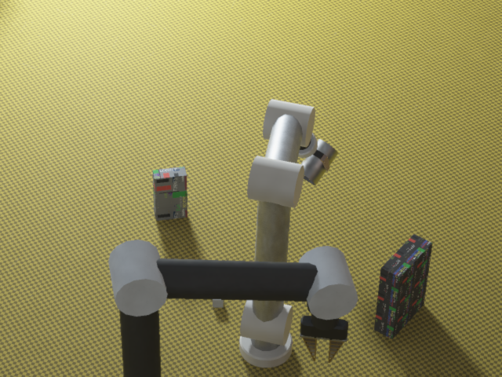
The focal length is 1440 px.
Q1. Any idea how far the box near (402, 286) is from the spot at (86, 344)? Answer in cm. Round it. Leave out the unit.
A1. 83

Q2. Where along the depth axis is the mug near (316, 164), counting from the camera? Answer in cm. Round it. Leave out the unit.
A2. 392

Q3. What's the distance to the box near (402, 286) from the camera position? Answer in cm. Round it. Leave out the unit.
A3. 366

Q4. Say which is more distant from the camera: the spot at (246, 297) or the spot at (351, 342).
A4. spot at (351, 342)

Q5. How far back from the lens is the spot at (86, 344)? Answer in cm. Round it. Leave out the unit.
A5. 374

Q6. What is the Euclidean distance between the mug near (316, 164) and the spot at (351, 342)? Answer in cm. Round it. Leave out the unit.
A6. 50

Q7. depth from camera for the spot at (380, 329)
Answer in cm. Round it. Leave out the unit.
A7. 378

Q8. How far back from the lens is the spot at (418, 258)? Answer in cm. Round it. Leave out the unit.
A8. 367

